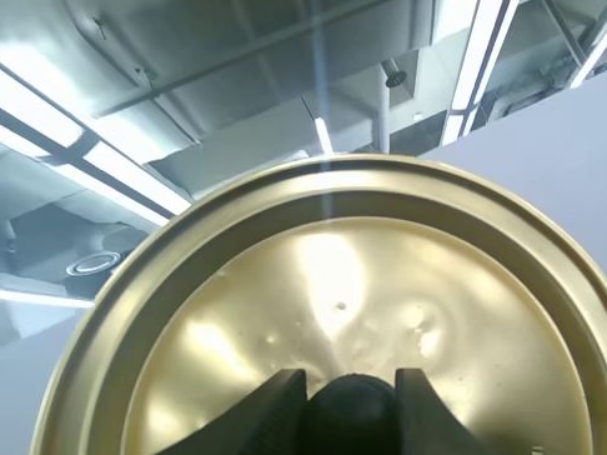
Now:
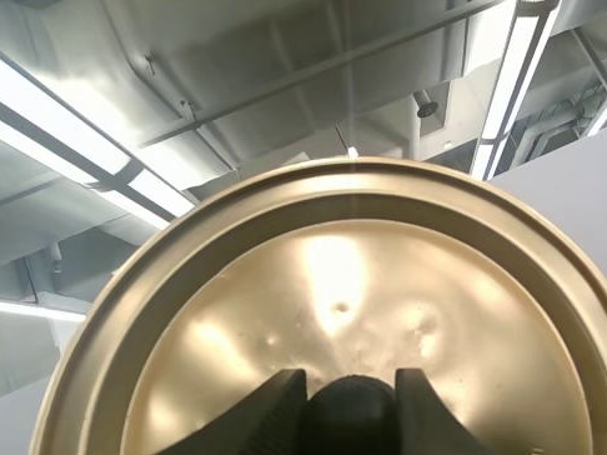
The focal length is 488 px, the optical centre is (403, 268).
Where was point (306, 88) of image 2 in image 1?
[269, 55]
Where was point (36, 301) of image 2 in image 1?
out of view
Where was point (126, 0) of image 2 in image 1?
out of view
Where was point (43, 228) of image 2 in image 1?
out of view
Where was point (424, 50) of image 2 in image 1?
[390, 16]
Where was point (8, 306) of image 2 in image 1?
out of view
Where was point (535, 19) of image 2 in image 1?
out of view
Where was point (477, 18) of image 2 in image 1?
out of view
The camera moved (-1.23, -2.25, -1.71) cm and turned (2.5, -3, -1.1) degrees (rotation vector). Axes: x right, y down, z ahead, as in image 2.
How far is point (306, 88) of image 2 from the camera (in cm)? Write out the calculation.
Same point in image 1: (269, 55)
Lens distortion: small
Corrected for the turn = (269, 55) rotated by (-2.5, 3, 1.1) degrees = (302, 80)
Shift in y = 80 - 88 = -8 px, too small to triangulate
Depth ≈ 186.2 cm
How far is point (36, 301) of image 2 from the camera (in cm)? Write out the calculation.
Same point in image 1: out of view, so can't triangulate
Depth ≈ 230.6 cm
